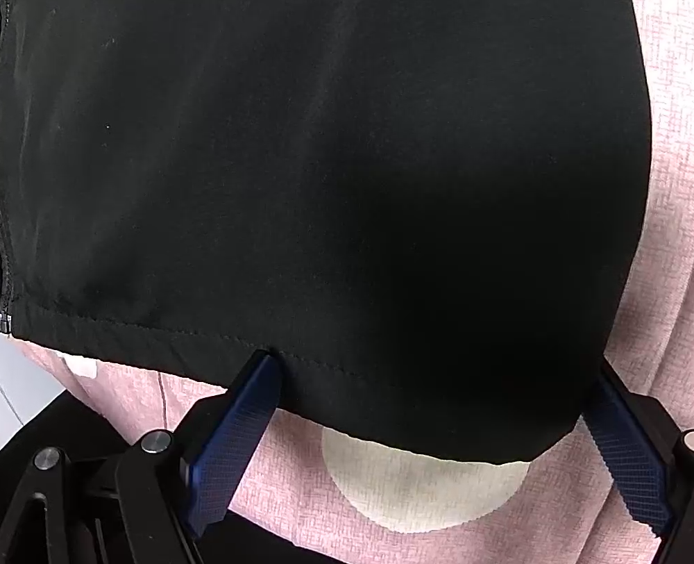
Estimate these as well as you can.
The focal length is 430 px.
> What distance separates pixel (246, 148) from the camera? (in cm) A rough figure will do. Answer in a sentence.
The depth of pixel (246, 148) is 14 centimetres.
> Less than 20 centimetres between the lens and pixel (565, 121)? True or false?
true
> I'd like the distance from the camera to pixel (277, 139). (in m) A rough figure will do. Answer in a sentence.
The z-distance from the camera to pixel (277, 139) is 0.14 metres.
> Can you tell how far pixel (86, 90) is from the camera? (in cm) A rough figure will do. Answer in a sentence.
The z-distance from the camera to pixel (86, 90) is 18 centimetres.
